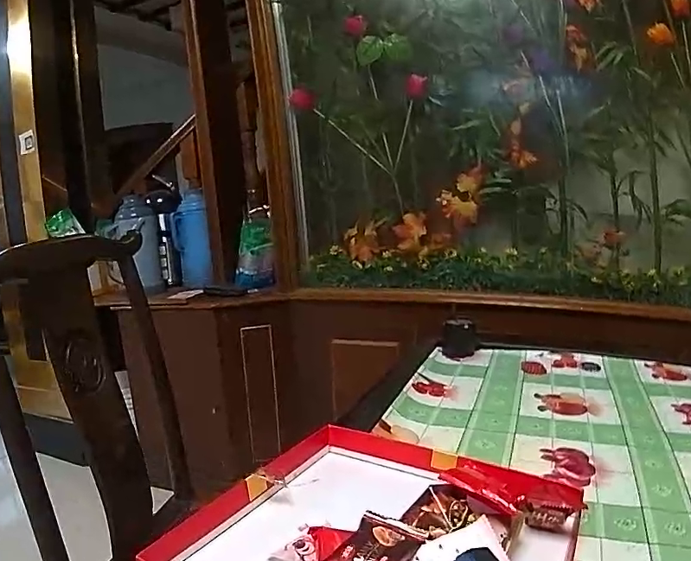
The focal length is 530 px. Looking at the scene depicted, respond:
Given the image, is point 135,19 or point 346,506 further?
point 135,19

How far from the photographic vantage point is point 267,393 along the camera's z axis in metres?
1.73

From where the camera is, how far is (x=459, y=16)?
4.937ft

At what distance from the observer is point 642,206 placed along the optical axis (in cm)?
145.9

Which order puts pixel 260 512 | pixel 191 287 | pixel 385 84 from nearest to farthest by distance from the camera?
1. pixel 260 512
2. pixel 385 84
3. pixel 191 287

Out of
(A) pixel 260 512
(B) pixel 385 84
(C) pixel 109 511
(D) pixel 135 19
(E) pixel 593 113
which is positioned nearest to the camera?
(A) pixel 260 512

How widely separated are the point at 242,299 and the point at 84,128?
3.902 ft

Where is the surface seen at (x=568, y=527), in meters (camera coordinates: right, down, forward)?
(0.195, 0.187, 0.380)

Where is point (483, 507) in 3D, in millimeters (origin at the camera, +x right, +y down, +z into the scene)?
(103, 151, 341)

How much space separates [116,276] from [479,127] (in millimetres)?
1319

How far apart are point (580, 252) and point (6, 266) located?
1491mm

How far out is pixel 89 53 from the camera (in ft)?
7.01

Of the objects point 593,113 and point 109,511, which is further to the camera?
point 593,113

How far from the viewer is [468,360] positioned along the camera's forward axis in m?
0.86

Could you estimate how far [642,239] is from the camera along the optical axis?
4.818 feet

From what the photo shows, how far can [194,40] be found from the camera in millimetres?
1680

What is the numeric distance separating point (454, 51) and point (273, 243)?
86.3 centimetres

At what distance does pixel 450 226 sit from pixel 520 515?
4.335 feet

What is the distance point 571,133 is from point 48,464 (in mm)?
2405

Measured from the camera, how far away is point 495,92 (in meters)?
1.51

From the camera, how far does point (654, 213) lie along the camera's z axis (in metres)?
1.45

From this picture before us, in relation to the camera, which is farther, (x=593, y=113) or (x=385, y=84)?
(x=385, y=84)

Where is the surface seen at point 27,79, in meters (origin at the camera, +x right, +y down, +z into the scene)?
(-1.239, -0.919, 1.839)
